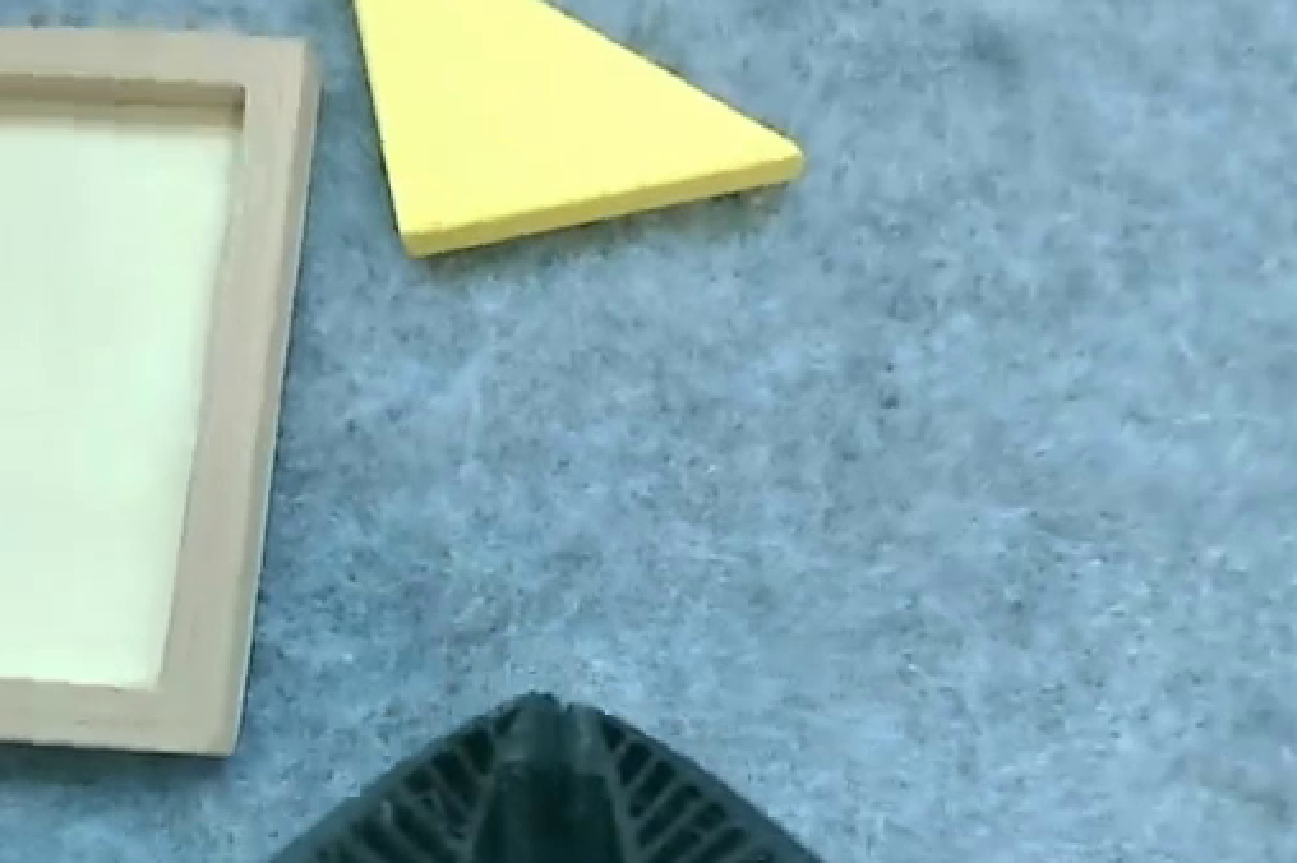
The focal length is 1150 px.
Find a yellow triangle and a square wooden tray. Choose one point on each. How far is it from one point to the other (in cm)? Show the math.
Yellow triangle: pixel (522, 126), depth ≈ 19.2 cm
Square wooden tray: pixel (47, 223), depth ≈ 19.7 cm
Gap across the image ≈ 8.2 cm
Depth gap = 19.7 − 19.2 = 0.5 cm
Straight-line distance = √(gap across the image² + depth gap²) = √(8.2² + 0.5²) = 8.2 cm
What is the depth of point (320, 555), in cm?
18.8
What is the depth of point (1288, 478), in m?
0.189
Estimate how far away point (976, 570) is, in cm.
18.8
